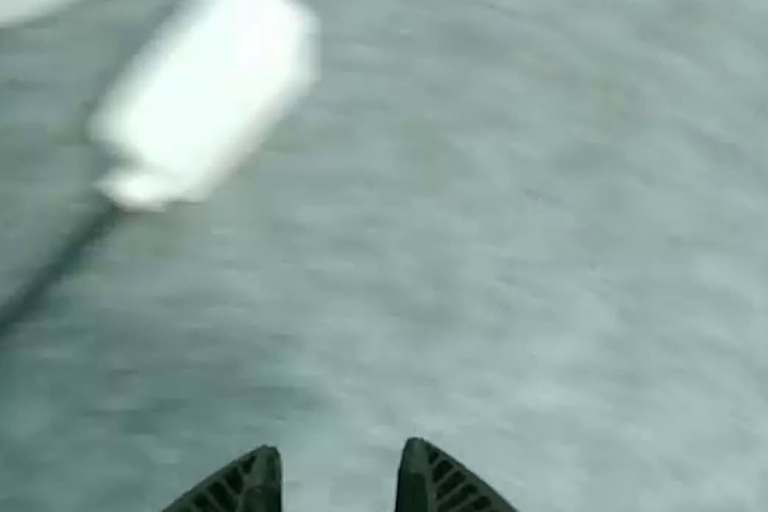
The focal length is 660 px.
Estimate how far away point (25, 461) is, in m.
0.16
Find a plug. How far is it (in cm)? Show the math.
Position in the image: (227, 66)
Edge pixels: (146, 47), (256, 145)
Size in pixels = sqrt((256 - 146)^2 + (145 - 47)^2) = 147 px
Physical size: about 4.0 cm
Distance = focal length * physical size / size in pixels = 660 * 4.0 / 147 = 18.0 cm
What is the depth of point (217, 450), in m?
0.16
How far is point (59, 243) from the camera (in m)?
0.17
